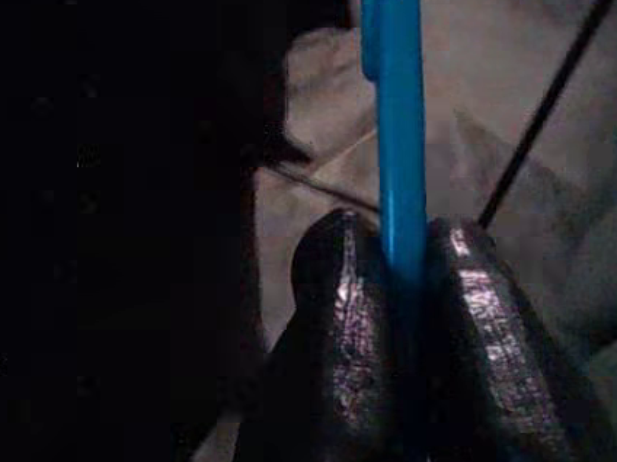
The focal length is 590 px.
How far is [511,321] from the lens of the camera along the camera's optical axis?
65mm

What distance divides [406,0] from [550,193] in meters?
0.854

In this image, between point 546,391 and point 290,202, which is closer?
point 546,391

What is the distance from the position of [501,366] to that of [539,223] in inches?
33.54

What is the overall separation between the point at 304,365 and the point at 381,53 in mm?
48

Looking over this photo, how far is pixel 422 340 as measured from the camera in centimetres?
7.8

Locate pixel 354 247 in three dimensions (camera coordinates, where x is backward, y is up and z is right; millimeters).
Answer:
(-77, -2, 6)

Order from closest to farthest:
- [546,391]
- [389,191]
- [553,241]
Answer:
[546,391] → [389,191] → [553,241]

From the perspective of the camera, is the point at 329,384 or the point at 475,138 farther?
the point at 475,138

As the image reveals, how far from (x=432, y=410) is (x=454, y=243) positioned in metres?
0.022

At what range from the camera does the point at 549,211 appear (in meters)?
0.855

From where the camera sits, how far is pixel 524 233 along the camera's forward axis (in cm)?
84.5

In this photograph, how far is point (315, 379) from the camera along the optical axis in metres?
0.062

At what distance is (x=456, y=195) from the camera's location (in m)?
0.867

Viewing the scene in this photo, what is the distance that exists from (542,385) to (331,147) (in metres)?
0.856

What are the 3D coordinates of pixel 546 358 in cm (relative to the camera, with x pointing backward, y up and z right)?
(-6.2, -1.4, 2.6)

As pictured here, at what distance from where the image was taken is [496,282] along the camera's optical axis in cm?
6.9

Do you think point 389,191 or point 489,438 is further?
point 389,191

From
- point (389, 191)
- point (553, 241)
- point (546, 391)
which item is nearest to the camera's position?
point (546, 391)

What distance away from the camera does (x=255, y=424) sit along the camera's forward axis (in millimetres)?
64

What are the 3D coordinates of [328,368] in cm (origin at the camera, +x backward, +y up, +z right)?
(-6.2, -1.4, 0.2)

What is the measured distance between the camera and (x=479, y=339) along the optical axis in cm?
6.4
